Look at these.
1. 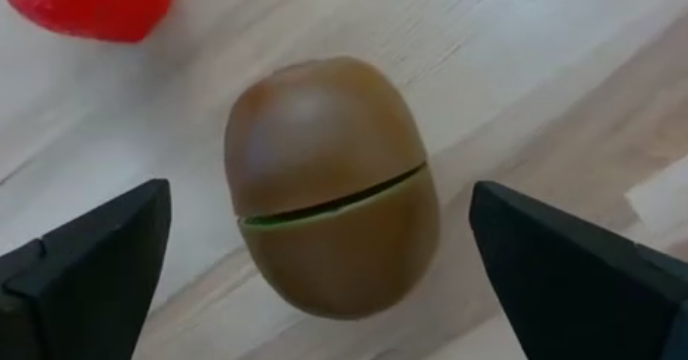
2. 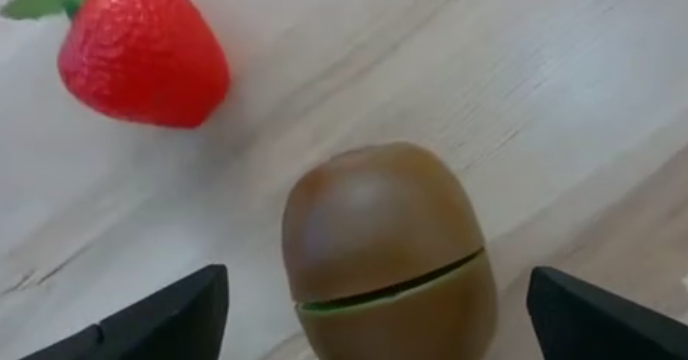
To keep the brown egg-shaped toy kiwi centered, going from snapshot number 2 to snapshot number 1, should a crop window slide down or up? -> Up.
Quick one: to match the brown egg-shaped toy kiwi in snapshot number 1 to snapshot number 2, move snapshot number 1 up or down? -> Down.
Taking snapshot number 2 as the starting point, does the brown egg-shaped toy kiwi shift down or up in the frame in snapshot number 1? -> Up.
